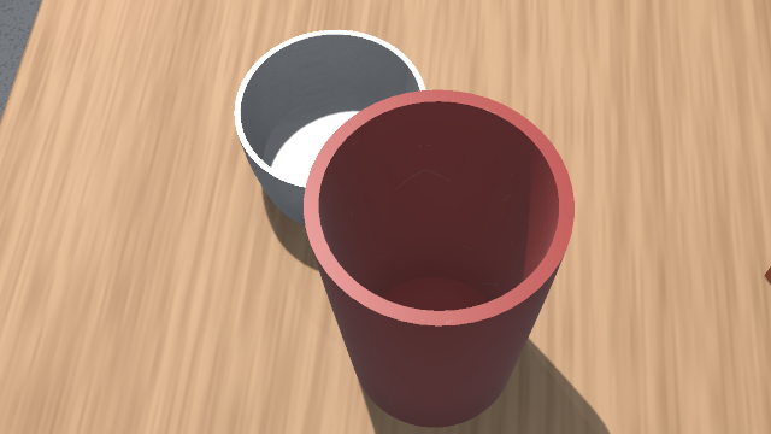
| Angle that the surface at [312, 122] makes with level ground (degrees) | 0° |
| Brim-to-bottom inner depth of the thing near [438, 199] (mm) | 115 mm |
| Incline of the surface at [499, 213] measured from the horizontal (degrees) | 87° |
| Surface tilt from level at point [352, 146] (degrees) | 87° |
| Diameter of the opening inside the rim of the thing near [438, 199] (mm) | 71 mm |
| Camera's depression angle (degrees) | 61° |
